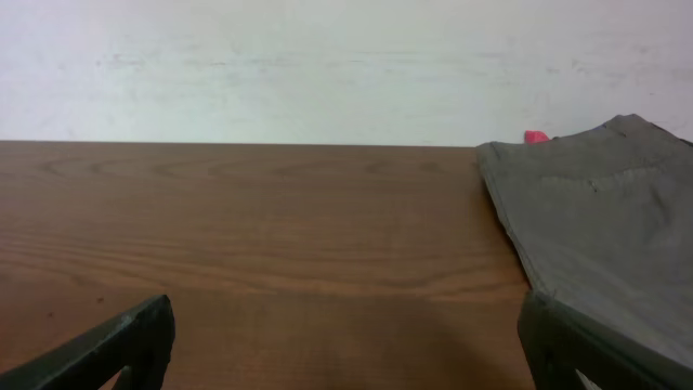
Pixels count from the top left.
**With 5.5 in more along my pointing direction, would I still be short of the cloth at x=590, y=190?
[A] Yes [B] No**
A

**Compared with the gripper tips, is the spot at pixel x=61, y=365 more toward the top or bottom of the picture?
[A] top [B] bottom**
B

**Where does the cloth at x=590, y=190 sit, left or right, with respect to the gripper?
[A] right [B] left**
A

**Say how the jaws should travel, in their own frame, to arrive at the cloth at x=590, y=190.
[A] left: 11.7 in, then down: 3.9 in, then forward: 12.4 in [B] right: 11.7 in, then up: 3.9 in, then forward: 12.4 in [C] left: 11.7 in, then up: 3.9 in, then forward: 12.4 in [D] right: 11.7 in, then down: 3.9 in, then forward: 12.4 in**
D

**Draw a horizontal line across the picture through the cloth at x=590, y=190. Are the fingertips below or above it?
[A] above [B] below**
B

